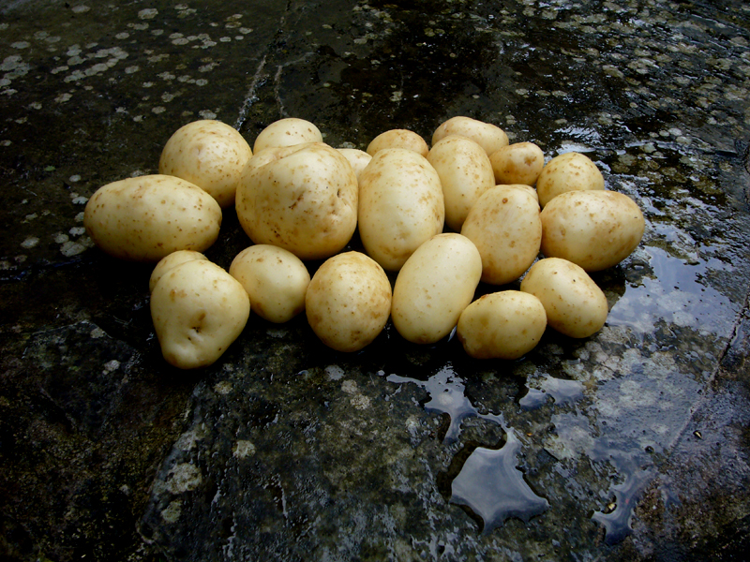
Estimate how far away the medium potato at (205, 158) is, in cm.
73.4
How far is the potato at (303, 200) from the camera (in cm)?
60.1
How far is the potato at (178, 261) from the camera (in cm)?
65.0
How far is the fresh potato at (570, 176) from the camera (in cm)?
73.3
